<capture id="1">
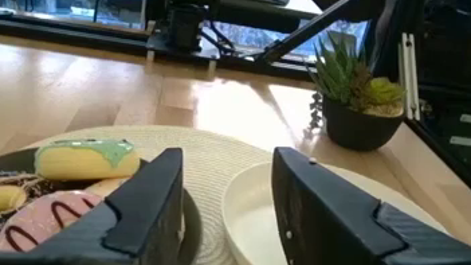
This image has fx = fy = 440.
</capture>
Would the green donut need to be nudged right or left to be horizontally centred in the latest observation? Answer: Right.
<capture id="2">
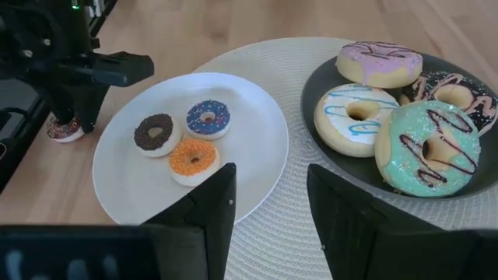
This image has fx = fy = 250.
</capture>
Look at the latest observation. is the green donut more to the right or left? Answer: Right.
